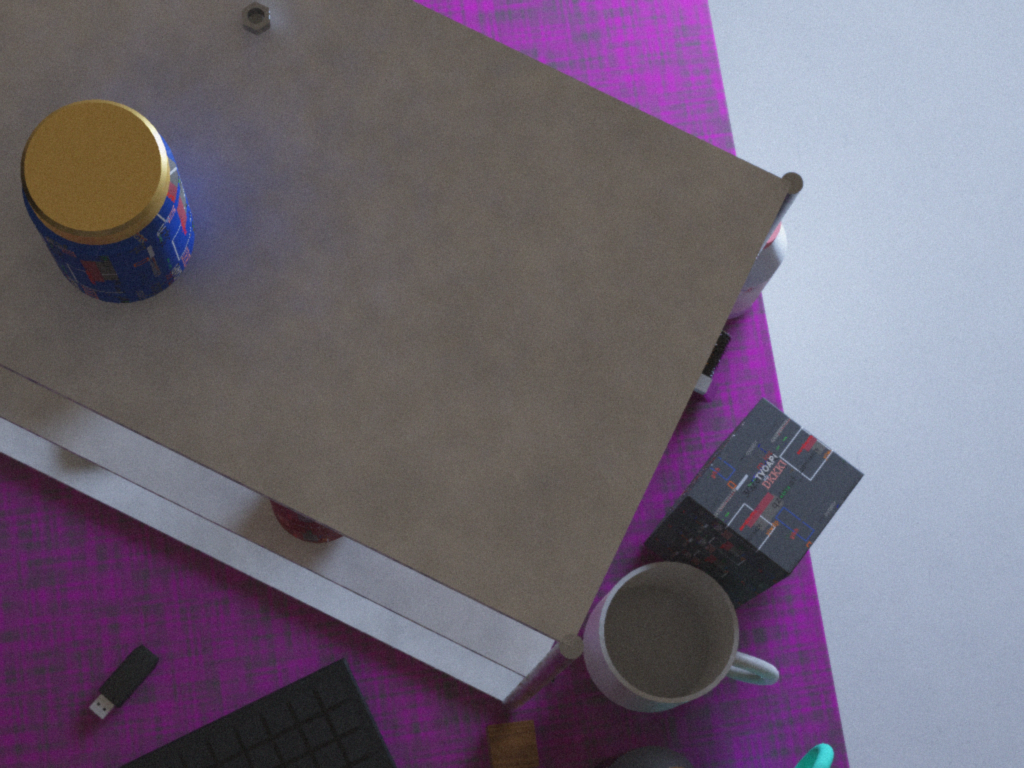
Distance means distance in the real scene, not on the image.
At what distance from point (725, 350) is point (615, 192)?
0.432 meters

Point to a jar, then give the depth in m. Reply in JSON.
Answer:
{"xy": [107, 200], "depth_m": 0.790}

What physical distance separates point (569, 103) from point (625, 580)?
0.383 metres

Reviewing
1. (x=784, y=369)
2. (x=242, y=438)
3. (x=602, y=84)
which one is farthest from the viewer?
(x=784, y=369)

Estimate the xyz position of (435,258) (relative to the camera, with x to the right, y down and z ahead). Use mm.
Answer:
(-36, -59, 899)

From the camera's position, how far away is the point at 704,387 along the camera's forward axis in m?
1.309

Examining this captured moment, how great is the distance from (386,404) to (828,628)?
4.205 feet

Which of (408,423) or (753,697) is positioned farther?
(753,697)

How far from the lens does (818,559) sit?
2089 mm

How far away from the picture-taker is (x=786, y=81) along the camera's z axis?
2213mm

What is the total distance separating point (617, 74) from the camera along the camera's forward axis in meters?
1.383

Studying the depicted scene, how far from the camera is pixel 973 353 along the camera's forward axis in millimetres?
2154

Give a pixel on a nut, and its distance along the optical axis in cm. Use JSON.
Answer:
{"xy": [256, 10], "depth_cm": 91.7}

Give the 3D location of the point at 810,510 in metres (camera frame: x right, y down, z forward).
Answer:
(0.174, 0.074, 1.122)

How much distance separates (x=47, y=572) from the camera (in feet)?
4.187

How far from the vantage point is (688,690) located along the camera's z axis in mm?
1283

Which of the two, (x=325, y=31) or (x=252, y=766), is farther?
(x=252, y=766)

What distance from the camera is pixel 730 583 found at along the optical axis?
123.0cm

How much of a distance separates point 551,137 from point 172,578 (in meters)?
0.504
